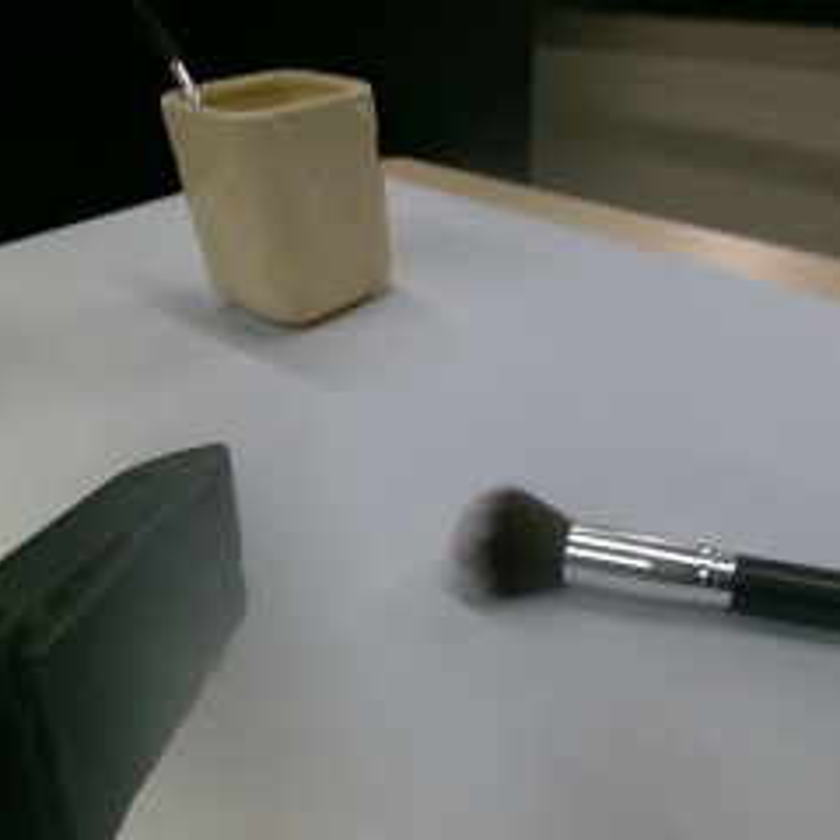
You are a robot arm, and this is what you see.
> Along whichever side is longest, how long is the beige cup?
Options: 23 cm | 14 cm
14 cm
> Which is the closer of the two, the beige cup or the thin dark brush?
Options: the thin dark brush | the beige cup
the thin dark brush
> Tell me how wide the beige cup is.
Options: 17 cm | 56 cm | 10 cm | 31 cm
10 cm
